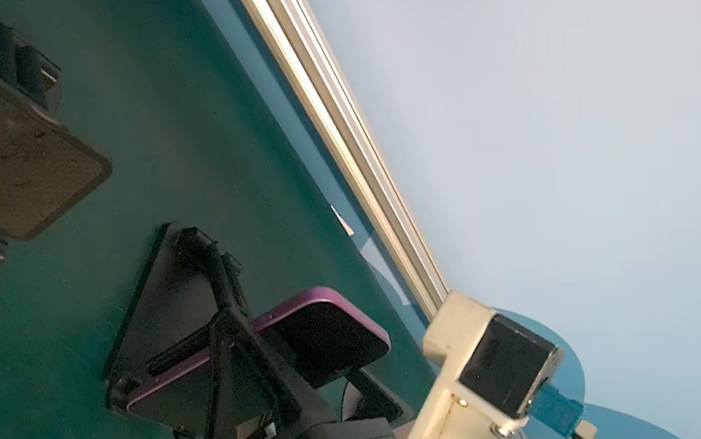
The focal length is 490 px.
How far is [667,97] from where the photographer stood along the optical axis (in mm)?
387

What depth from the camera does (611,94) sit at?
0.40m

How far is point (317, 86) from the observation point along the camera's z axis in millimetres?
383

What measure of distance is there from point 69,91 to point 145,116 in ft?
0.18

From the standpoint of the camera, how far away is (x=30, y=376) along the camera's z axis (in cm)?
23.8

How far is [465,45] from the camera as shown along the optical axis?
390mm

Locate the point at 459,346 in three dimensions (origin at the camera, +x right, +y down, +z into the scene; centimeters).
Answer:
(3.9, 4.5, 18.7)

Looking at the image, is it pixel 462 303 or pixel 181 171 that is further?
pixel 181 171

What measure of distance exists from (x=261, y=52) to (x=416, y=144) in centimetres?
16.0

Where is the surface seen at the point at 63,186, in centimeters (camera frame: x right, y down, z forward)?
(-12.1, -1.3, 19.2)

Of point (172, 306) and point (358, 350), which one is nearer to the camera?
point (358, 350)

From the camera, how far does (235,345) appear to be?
0.22 m

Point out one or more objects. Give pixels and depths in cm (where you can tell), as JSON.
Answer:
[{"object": "blue plug", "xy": [554, 410]}, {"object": "white printed bracket", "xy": [446, 428], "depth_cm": 19.6}]

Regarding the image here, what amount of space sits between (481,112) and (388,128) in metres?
0.08

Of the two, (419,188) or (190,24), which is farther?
(419,188)

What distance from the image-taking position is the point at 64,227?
0.27 m

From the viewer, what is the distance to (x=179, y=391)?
0.26m

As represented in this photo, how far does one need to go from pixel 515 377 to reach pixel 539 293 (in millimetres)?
428
